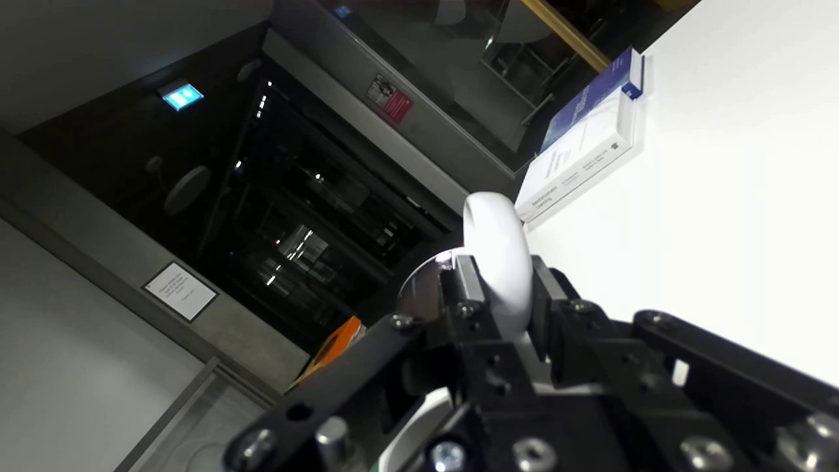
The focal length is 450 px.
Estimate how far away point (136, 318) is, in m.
2.42
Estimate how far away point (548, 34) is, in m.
3.69
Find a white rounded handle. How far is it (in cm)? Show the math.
Pixel: (496, 243)
Edge pixels: (478, 268), (529, 253)
Size in the image = sqrt((529 - 478)**2 + (268 - 253)**2) = 53 px
Actual size ~ 1.8 cm
Depth = focal length * actual size / size in the image = 450 * 1.8 / 53 = 15.3 cm
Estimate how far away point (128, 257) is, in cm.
236.2
